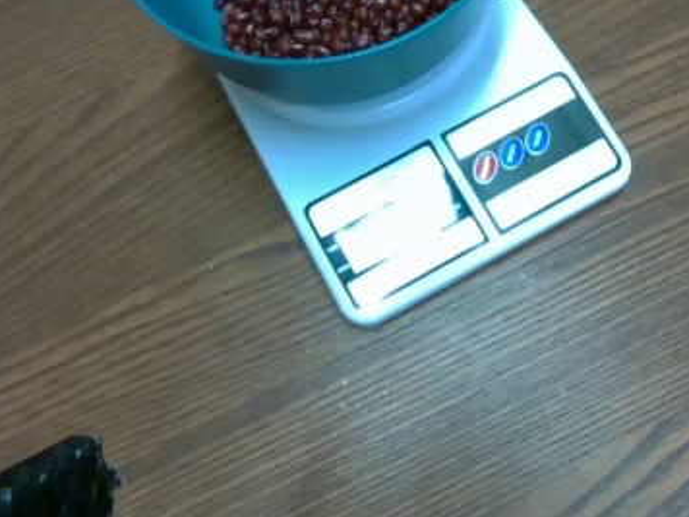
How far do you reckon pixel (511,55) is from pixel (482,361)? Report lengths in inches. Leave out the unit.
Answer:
5.8
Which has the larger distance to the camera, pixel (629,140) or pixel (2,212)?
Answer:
pixel (2,212)
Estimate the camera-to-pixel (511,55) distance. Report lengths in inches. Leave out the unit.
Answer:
11.7
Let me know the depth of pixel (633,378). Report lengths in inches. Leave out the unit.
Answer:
10.5
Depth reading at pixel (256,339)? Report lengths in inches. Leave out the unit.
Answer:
12.0
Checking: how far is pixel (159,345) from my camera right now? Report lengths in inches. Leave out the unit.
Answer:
12.3
